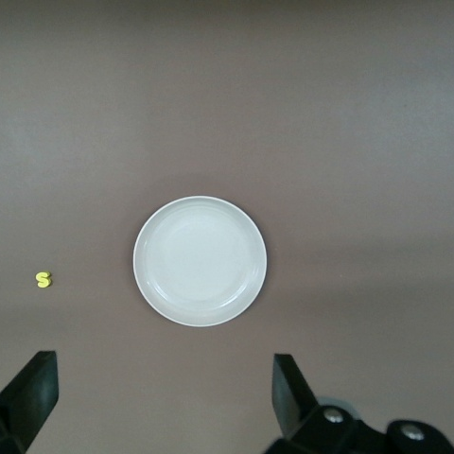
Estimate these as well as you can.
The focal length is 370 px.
How much further along its pointing direction must the tool tip go to reach the level of the beige plate at pixel (200, 261)? (in inches) Leave out the unit.
Answer:
15.6
How far do I shift left or right to line up with the beige plate at pixel (200, 261)? (in inches)
Answer:
right by 1.0
